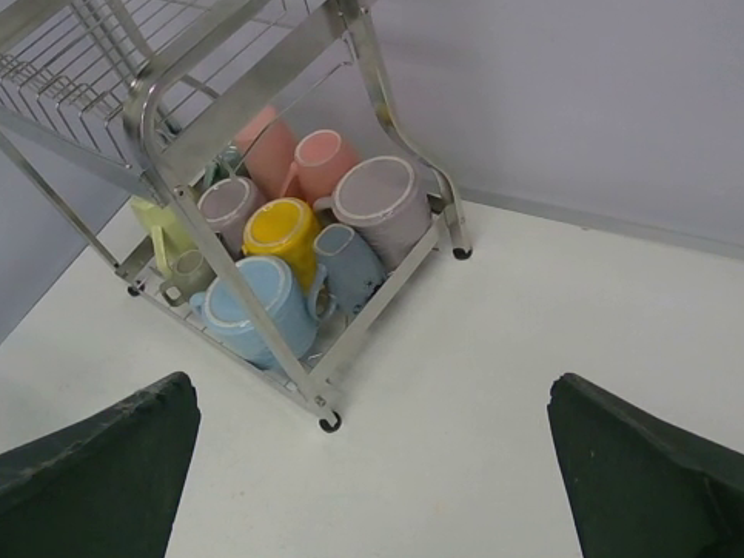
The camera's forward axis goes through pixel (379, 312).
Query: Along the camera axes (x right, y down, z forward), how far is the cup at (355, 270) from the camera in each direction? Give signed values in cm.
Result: (-2.6, -4.3, 62.0)
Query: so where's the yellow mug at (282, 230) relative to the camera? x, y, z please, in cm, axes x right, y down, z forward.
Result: (-10.5, -8.9, 65.0)
